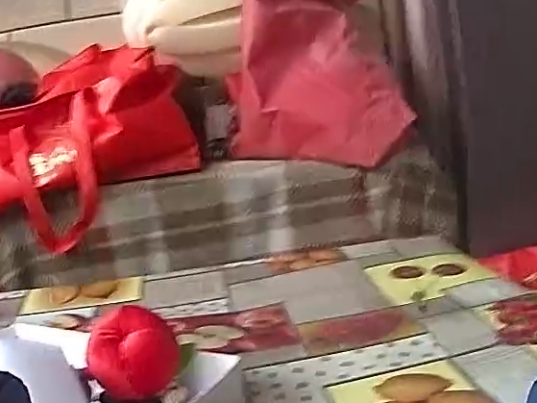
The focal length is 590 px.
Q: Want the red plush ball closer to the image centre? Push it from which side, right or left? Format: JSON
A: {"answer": "left"}
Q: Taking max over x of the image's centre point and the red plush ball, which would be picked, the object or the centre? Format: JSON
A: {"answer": "the centre"}
